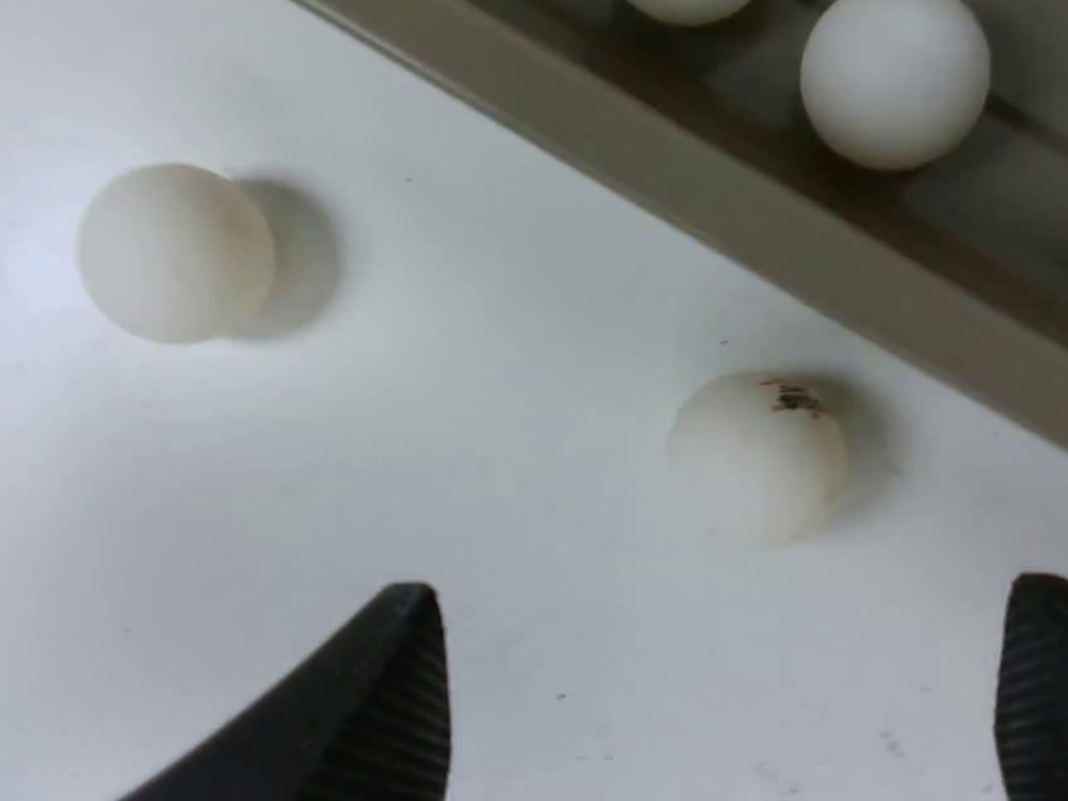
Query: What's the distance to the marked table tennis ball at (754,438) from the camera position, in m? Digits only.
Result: 0.240
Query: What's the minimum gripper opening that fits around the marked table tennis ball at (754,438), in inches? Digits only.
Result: 1.5
